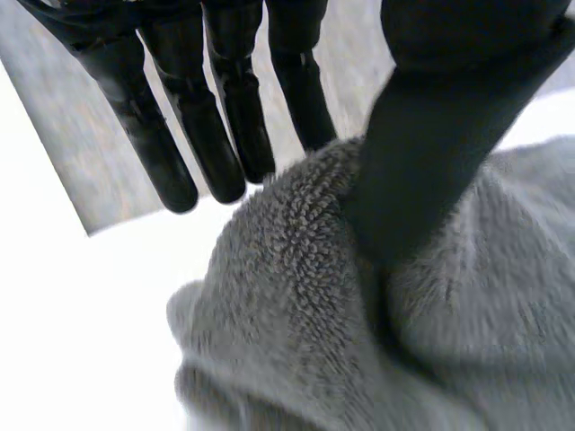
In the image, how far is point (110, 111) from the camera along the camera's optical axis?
0.669 meters

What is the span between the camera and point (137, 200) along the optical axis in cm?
72.7

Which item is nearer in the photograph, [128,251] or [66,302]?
[66,302]

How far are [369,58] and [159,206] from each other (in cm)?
52.6

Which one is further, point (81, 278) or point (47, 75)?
point (47, 75)

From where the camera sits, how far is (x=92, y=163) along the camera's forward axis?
0.693m

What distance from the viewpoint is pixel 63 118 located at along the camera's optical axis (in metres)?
0.661

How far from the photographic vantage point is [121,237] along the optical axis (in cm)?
62.2

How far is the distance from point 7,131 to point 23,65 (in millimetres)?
140

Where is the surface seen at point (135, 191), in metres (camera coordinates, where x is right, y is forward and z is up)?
(-0.314, 0.721, 0.055)

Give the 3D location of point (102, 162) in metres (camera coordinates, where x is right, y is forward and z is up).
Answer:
(-0.368, 0.696, 0.110)

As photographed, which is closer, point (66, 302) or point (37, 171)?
point (66, 302)

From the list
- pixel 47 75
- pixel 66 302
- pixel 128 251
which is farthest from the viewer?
pixel 47 75

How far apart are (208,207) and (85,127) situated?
28.9cm

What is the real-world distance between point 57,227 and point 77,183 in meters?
0.117

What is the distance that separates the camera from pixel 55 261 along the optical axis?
58.1 centimetres

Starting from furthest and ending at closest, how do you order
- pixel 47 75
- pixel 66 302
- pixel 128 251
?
pixel 47 75, pixel 128 251, pixel 66 302

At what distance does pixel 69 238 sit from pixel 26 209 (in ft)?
0.331

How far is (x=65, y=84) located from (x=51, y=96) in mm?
34

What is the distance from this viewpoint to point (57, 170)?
68.4cm

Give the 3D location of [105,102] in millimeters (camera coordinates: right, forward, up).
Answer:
(-346, 664, 220)

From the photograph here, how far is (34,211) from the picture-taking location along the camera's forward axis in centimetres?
57.7

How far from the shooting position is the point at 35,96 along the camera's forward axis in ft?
2.111
